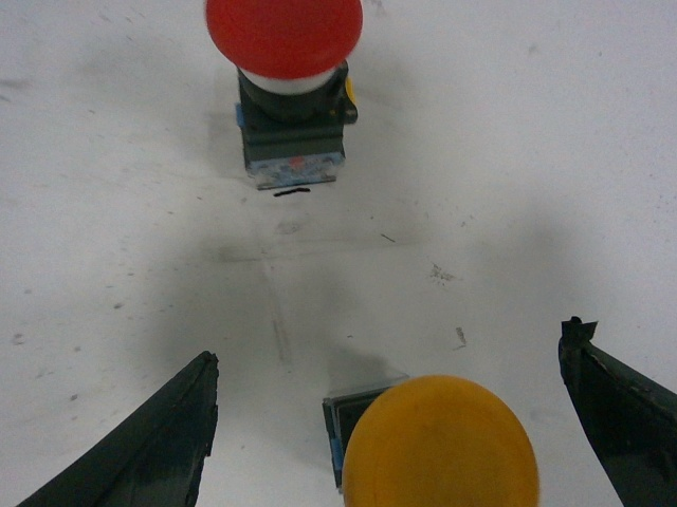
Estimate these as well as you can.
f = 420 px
The yellow button seen at (439, 445) vs the spot at (480, 186): is the first one nearer the camera? True or false?
True
The yellow button seen at (439, 445) to the spot at (350, 39), how far? Round it.
Approximately 9 cm
How far is it from the spot at (307, 185) over to the red-capped switch seen at (287, 74)? Round it.
Approximately 7 cm
Camera distance of the red-capped switch seen at (287, 74)? Round it.
Approximately 10 cm
Compute the norm of the vector from the spot at (379, 206) to the spot at (488, 410). Round it.
Approximately 10 cm
What is the distance between the camera and the spot at (494, 54)? Round it.
Approximately 20 cm
